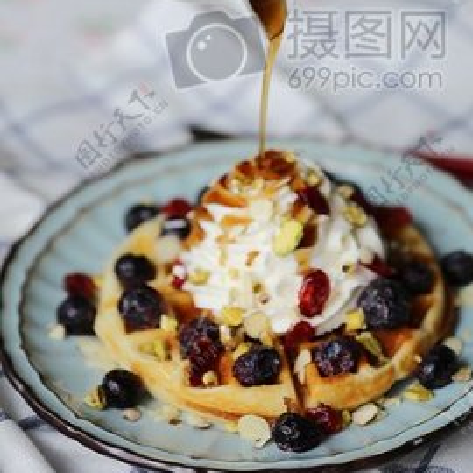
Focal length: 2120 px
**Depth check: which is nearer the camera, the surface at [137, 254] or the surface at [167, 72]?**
The surface at [137, 254], it seems.

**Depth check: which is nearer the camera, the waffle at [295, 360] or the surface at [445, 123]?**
The waffle at [295, 360], it seems.

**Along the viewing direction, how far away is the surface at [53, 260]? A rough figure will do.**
The surface at [53, 260] sits about 36 in away.

